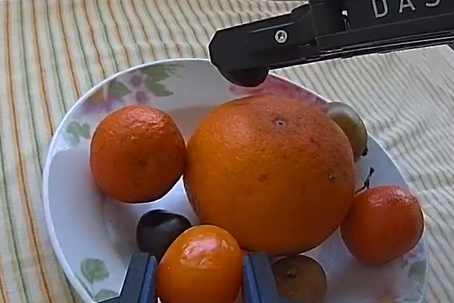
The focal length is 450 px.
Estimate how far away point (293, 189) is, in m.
0.159
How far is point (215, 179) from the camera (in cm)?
16.7
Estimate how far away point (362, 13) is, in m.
0.114
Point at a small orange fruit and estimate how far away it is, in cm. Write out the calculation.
Pixel: (138, 145)
Endpoints: (137, 104), (137, 202)
Size in pixels = 202 - 104 = 98 px
Physical size ≈ 3.8 cm
Distance = focal length × physical size / size in pixels = 450 × 3.8 / 98 = 17.4 cm
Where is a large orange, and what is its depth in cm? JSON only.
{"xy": [270, 174], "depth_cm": 15.9}
